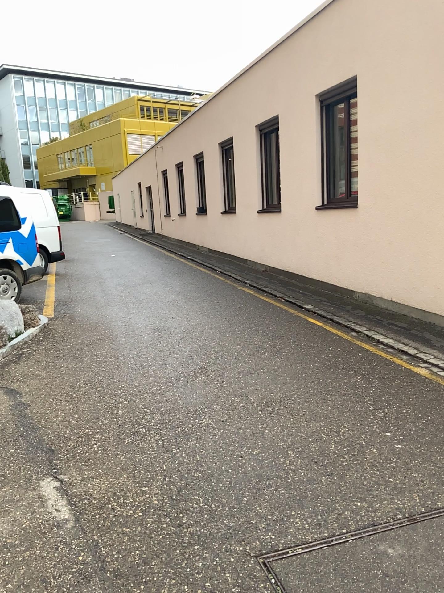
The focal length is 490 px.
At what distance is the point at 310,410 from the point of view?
3.63 metres

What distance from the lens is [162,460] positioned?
2963 millimetres

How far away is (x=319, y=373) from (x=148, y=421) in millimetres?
1668

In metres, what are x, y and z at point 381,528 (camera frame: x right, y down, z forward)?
(0.76, 1.13, 2.33)

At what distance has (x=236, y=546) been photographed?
2234mm

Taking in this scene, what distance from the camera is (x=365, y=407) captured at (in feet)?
12.0

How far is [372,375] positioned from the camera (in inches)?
171

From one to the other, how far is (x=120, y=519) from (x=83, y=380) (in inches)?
79.4

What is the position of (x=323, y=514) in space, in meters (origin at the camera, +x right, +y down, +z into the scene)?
(0.51, 1.11, 2.44)

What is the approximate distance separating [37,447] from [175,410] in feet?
3.26

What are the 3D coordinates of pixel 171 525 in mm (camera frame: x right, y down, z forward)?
(-241, 1137, 2375)

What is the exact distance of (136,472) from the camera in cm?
284

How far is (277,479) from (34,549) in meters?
1.28

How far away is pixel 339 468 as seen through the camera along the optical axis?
2.84m

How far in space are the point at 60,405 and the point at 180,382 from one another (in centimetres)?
99

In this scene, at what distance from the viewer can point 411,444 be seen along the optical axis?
311 centimetres

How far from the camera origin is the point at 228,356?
481 cm
